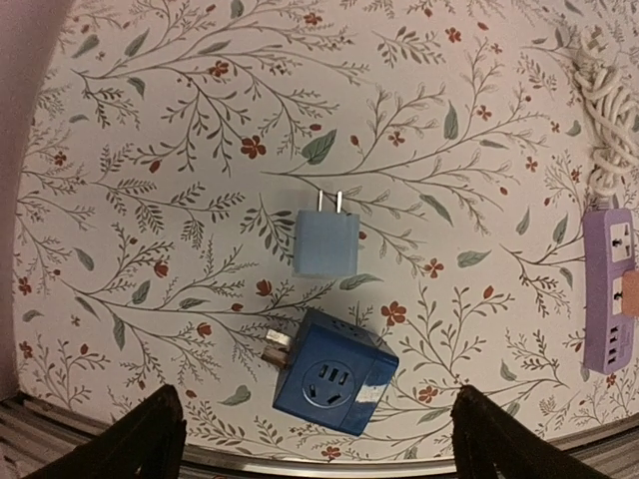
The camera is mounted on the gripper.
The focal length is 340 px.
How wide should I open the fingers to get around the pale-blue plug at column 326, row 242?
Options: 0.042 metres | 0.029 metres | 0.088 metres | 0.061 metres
0.042 metres

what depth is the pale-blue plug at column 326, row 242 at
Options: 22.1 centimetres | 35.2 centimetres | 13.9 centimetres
22.1 centimetres

